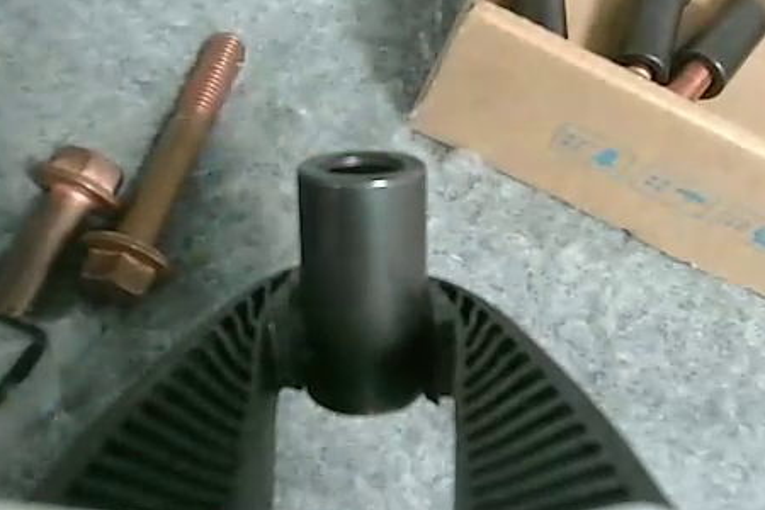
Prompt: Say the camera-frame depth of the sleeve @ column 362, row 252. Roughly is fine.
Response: roughly 11 cm

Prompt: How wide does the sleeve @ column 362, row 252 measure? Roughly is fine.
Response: roughly 2 cm

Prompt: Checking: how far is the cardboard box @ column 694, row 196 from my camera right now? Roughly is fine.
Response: roughly 18 cm

